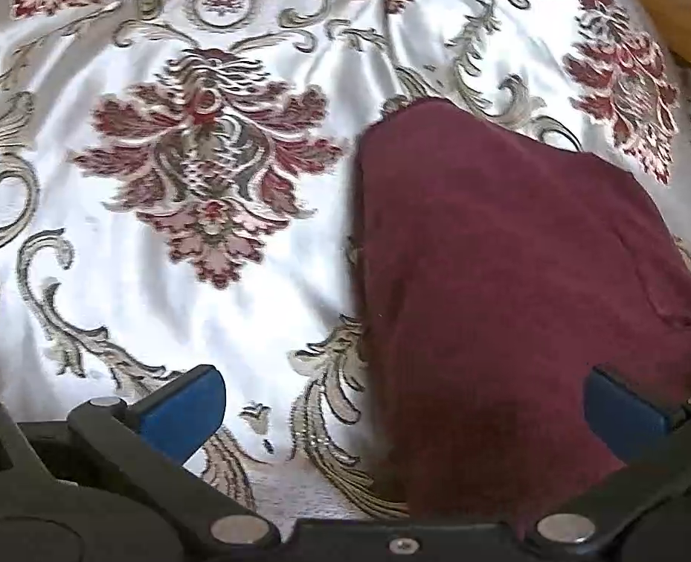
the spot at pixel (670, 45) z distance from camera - 513 millimetres
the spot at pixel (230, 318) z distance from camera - 275 millimetres
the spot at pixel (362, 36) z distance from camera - 409 millimetres
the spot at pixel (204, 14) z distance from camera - 414 millimetres
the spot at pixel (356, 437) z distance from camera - 245 millimetres
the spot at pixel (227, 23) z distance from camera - 415 millimetres
